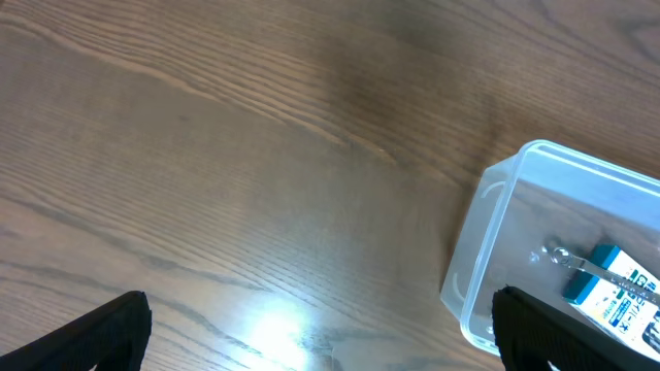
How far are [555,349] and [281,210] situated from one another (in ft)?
1.068

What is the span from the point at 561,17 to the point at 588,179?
0.709 feet

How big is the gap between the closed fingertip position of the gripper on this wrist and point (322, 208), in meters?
0.284

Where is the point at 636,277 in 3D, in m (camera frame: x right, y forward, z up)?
(0.317, 0.345, -0.096)

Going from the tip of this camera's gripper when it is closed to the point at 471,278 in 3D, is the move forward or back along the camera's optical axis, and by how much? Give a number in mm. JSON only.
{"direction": "forward", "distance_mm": 184}

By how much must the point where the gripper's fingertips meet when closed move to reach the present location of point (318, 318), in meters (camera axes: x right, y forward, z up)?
(-0.015, 0.273, -0.113)

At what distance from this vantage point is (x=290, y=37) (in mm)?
396

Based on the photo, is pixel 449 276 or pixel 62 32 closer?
pixel 449 276

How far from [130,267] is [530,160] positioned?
0.440 meters

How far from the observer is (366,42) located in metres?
0.396

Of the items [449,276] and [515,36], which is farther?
[515,36]

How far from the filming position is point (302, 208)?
1.243ft

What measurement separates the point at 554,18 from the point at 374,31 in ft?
0.711

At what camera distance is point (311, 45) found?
395mm

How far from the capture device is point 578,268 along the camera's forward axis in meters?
0.368

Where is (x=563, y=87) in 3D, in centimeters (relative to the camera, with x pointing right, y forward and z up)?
(27.2, 39.1, 11.6)

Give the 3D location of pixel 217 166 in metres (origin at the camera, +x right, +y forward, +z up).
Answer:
(-0.132, 0.383, 0.022)

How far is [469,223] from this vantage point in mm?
363

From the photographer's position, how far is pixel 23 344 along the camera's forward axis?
1.202 feet

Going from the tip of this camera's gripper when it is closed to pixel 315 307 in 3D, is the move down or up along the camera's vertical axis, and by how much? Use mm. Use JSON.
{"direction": "down", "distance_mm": 101}

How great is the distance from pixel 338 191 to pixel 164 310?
235mm

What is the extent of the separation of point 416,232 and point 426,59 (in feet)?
0.666

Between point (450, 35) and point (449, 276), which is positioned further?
point (450, 35)

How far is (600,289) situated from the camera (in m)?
0.341

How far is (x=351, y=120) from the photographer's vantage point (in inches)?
15.25
